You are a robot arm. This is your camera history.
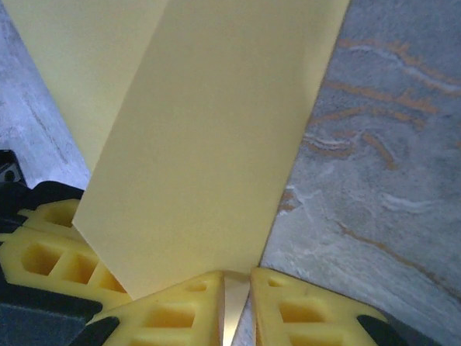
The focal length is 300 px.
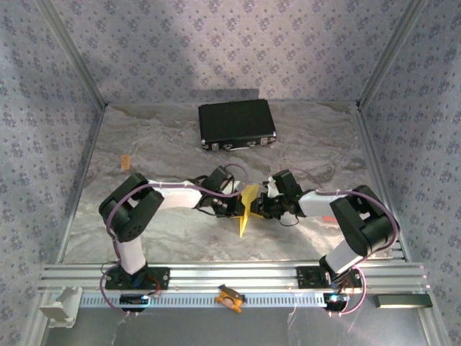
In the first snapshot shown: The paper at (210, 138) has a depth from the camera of 8 cm.
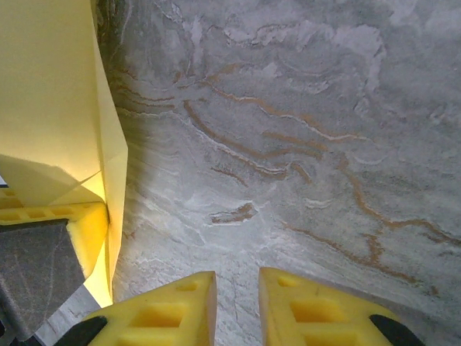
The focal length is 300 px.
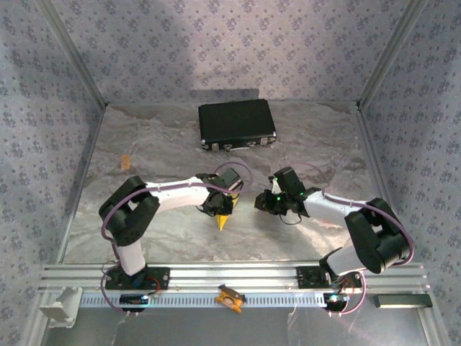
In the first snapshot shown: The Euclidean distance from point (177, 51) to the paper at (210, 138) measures 2 cm.
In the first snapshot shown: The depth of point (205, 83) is 7 cm.
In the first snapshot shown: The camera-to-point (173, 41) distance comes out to 7 cm.
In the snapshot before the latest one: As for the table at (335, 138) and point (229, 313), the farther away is point (229, 313).
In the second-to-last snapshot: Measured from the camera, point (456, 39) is 7 cm away.
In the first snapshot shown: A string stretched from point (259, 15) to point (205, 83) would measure 2 cm.
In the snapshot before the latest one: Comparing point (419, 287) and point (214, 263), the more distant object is point (214, 263).
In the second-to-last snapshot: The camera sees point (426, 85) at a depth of 7 cm.
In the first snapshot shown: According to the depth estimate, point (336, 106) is 6 cm from the camera.
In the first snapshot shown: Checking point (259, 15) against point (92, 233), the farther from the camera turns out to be point (92, 233).
